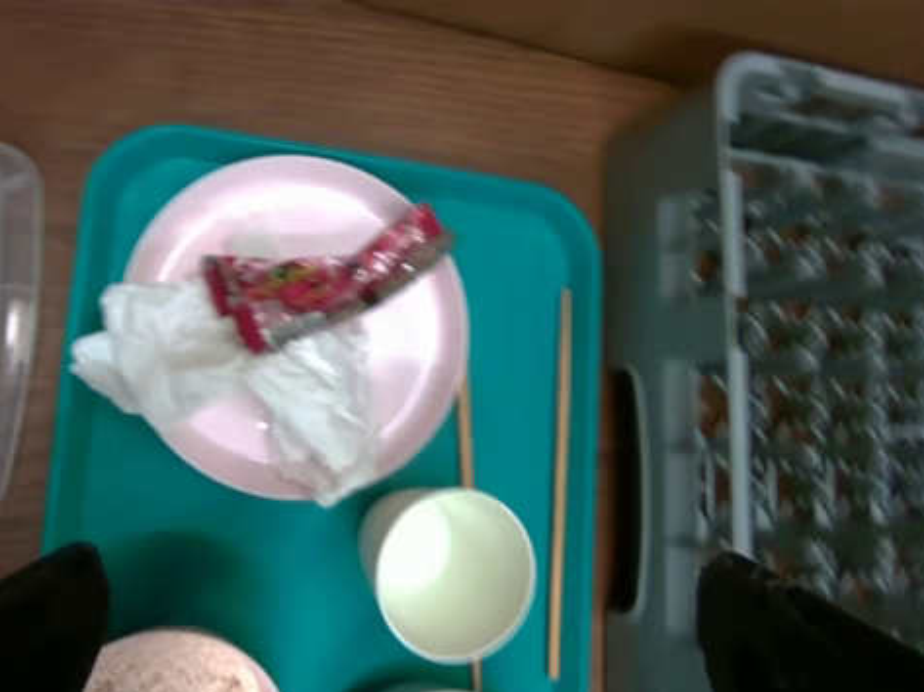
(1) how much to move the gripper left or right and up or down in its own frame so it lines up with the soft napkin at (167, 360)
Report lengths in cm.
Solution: Left: 11.5 centimetres, then down: 6.5 centimetres
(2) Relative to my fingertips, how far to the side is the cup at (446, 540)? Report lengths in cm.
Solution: Right: 1.9 centimetres
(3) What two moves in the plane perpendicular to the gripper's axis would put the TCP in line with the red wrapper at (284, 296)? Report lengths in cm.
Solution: Left: 6.0 centimetres, then down: 4.1 centimetres
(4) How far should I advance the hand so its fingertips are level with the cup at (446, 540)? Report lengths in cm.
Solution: 16.1 centimetres
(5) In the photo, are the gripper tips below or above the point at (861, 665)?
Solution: Above
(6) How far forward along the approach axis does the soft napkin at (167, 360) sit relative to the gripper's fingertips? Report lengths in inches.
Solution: 7.9 inches
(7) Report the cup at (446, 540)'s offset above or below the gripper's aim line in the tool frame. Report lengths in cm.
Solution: Down: 14.0 centimetres
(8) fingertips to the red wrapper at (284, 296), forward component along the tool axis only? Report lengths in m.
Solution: 0.224 metres
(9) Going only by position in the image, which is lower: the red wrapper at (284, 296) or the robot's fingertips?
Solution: The robot's fingertips
